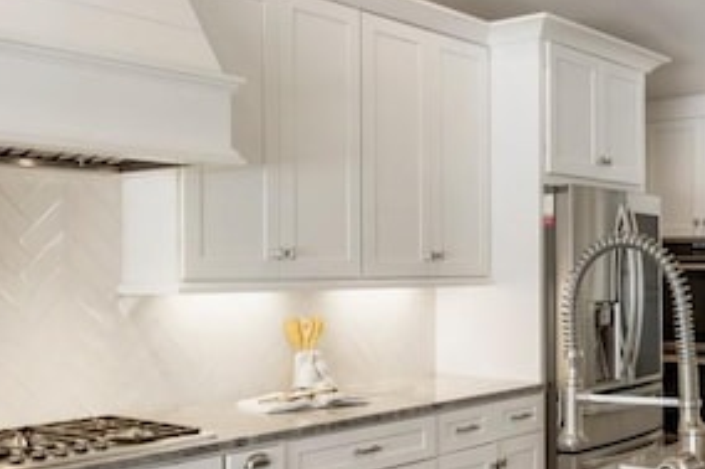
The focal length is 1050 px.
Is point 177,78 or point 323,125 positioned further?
point 323,125

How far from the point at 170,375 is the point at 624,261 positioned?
1895 mm

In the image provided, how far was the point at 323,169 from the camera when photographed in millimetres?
3620

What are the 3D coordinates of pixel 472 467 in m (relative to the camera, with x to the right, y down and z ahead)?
(0.43, 0.84, 3.71)

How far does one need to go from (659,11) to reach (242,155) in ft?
7.23

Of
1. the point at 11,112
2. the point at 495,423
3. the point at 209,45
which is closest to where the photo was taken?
the point at 11,112

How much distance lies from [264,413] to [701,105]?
346 cm

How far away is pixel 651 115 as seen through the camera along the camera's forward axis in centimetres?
590

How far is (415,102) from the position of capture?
13.0ft

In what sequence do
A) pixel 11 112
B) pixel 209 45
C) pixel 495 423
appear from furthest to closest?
pixel 495 423 → pixel 209 45 → pixel 11 112

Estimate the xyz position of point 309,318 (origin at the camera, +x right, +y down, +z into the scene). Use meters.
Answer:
(-0.15, 0.31, 3.92)

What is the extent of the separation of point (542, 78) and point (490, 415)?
4.50 ft

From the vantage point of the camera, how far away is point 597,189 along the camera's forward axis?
428cm

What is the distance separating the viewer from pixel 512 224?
4.21m

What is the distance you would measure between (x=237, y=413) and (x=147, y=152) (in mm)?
991

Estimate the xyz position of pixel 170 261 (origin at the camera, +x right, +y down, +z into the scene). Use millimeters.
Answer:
(-528, 85, 3228)

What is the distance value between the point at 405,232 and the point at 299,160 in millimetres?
569

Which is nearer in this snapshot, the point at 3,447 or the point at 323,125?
the point at 3,447

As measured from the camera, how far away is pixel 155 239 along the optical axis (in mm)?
3285

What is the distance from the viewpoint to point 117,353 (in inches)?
133

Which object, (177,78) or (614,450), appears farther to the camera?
(614,450)

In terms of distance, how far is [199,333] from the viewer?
3.61 meters

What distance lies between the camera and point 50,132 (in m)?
2.63
